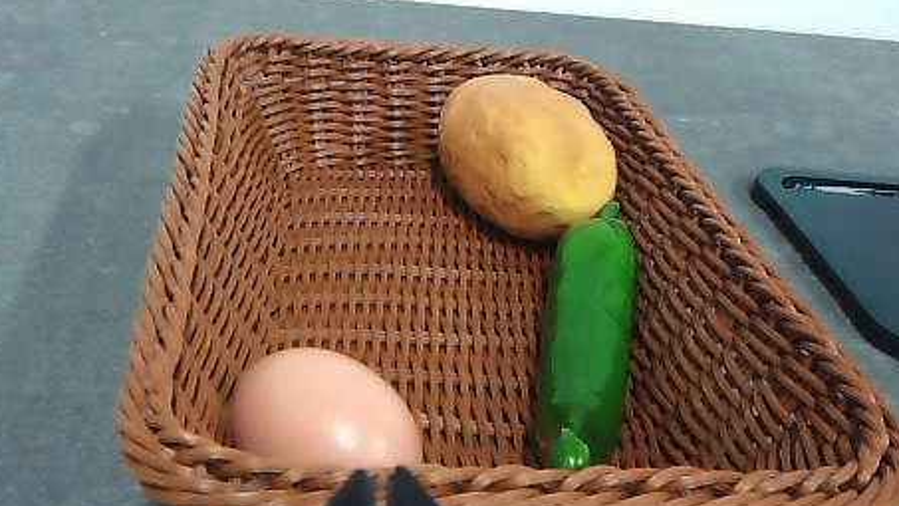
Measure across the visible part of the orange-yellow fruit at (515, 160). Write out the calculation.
Physical span ≈ 6.3 cm
Opposite edges: (470, 206), (577, 100)
Apparent span = √((577 − 470)² + (206 − 100)²) = 151 px
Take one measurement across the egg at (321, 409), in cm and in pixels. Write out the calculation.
Physical span ≈ 4.9 cm
Opposite edges: (231, 405), (410, 413)
Apparent span = √((410 − 231)² + (413 − 405)²) = 179 px
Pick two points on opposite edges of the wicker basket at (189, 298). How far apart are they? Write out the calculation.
Physical span ≈ 19.4 cm
Opposite edges: (145, 280), (835, 341)
Apparent span = √((835 − 145)² + (341 − 280)²) = 693 px
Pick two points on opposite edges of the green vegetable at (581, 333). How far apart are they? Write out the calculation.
Physical span ≈ 2.9 cm
Opposite edges: (543, 330), (630, 339)
Apparent span = √((630 − 543)² + (339 − 330)²) = 87 px
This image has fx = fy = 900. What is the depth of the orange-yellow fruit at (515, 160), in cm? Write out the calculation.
Distance = focal length × physical span ÷ apparent span = 900 × 6.3 ÷ 151 = 37.5 cm
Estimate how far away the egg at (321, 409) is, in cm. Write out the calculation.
Distance = focal length × physical span ÷ apparent span = 900 × 4.9 ÷ 179 = 24.6 cm
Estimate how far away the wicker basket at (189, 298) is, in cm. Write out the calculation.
Distance = focal length × physical span ÷ apparent span = 900 × 19.4 ÷ 693 = 25.2 cm
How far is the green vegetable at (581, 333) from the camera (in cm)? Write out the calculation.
Distance = focal length × physical span ÷ apparent span = 900 × 2.9 ÷ 87 = 30.0 cm
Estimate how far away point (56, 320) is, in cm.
33.4
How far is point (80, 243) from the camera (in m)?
0.378
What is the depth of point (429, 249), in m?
0.388
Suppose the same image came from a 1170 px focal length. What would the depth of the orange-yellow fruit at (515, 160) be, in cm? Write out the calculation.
Distance = focal length × physical span ÷ apparent span = 1170 × 6.3 ÷ 151 = 48.8 cm
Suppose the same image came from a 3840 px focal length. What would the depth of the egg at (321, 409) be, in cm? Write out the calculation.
Distance = focal length × physical span ÷ apparent span = 3840 × 4.9 ÷ 179 = 105.1 cm
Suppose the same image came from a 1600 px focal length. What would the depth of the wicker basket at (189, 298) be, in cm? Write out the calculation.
Distance = focal length × physical span ÷ apparent span = 1600 × 19.4 ÷ 693 = 44.8 cm
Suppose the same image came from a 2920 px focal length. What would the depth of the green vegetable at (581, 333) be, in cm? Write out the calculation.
Distance = focal length × physical span ÷ apparent span = 2920 × 2.9 ÷ 87 = 97.3 cm
